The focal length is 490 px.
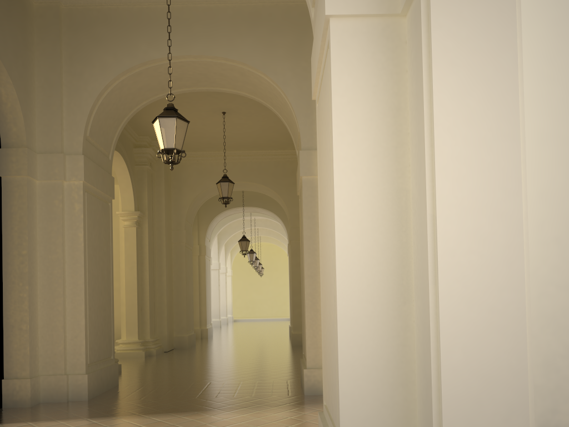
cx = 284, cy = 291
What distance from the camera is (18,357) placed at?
7.52m

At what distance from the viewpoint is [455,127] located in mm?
3098

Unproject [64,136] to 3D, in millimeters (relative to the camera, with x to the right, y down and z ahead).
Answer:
(-3608, -2538, 7988)

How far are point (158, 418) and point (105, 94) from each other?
5455 mm

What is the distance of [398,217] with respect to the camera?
11.4 feet

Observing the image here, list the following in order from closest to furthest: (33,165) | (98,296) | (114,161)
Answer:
(33,165), (98,296), (114,161)

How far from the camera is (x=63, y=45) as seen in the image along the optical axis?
26.3 feet

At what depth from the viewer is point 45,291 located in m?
7.84

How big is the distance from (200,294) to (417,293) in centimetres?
1813

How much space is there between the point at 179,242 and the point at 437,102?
1410cm

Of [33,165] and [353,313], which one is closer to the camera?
[353,313]

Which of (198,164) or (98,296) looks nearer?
(98,296)

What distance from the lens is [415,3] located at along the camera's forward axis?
326 cm

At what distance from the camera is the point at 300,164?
7972 mm

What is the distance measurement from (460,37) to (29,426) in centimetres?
638

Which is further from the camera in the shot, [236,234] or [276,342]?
[236,234]

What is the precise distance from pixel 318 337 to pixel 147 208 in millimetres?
8841

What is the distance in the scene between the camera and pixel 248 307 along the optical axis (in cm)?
4307

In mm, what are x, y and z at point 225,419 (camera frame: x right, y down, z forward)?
(-777, 1685, 6392)

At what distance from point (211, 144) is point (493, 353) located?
14.0m

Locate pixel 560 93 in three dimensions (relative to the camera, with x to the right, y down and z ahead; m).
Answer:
(2.79, -2.00, 4.93)

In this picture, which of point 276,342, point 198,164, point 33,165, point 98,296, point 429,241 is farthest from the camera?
point 276,342

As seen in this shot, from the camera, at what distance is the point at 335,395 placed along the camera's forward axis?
12.2 ft
